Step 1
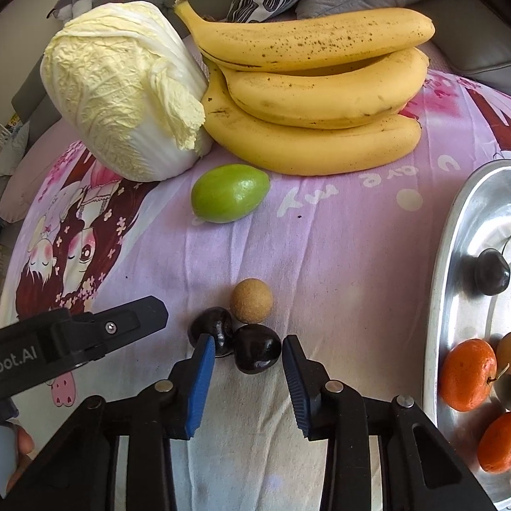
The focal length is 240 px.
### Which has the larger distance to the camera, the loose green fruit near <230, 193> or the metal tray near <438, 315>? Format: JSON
{"result": "loose green fruit"}

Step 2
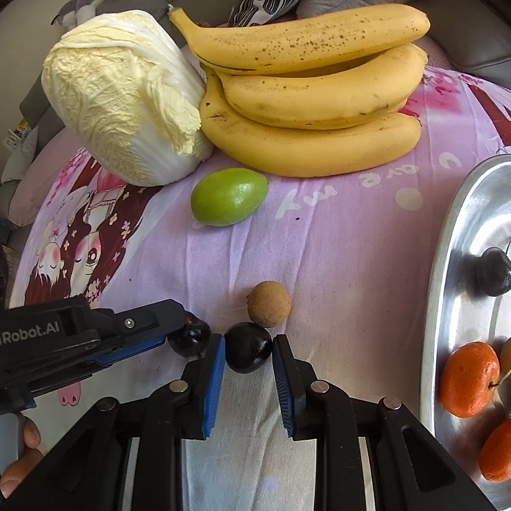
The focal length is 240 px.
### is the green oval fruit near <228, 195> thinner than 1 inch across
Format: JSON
{"result": false}

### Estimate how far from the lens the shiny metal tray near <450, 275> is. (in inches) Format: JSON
{"result_in": 3.4}

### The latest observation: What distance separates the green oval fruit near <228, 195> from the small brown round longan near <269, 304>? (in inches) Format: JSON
{"result_in": 2.8}

